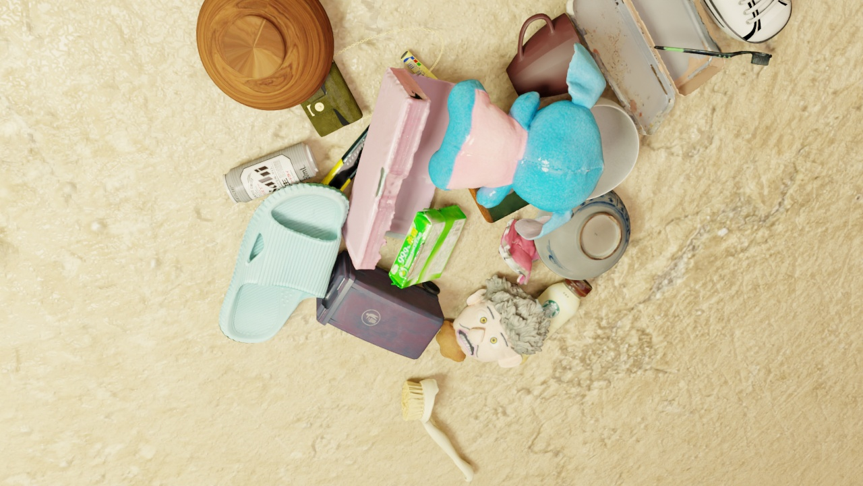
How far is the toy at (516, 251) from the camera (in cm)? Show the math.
Endpoints: (513, 218), (521, 284)
True size: about 9.5 cm
Size in pixels = sqrt((521 - 513)^2 + (284 - 218)^2) = 66 px
Focal length: about 620 px
Distance = focal length * true size / size in pixels = 620 * 9.5 / 66 = 89.2 cm
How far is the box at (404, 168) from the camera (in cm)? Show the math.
Endpoints: (425, 76), (371, 269)
True size: about 24.2 cm
Size in pixels = sqrt((425 - 371)^2 + (269 - 76)^2) = 200 px
Distance = focal length * true size / size in pixels = 620 * 24.2 / 200 = 75.0 cm
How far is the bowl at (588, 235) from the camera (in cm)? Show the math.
Endpoints: (547, 267), (625, 206)
True size: about 13.7 cm
Size in pixels = sqrt((625 - 547)^2 + (267 - 206)^2) = 99 px
Distance = focal length * true size / size in pixels = 620 * 13.7 / 99 = 85.8 cm
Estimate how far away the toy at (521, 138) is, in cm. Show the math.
Endpoints: (433, 184), (589, 53)
True size: about 22.7 cm
Size in pixels = sqrt((589 - 433)^2 + (184 - 53)^2) = 204 px
Distance = focal length * true size / size in pixels = 620 * 22.7 / 204 = 69.0 cm
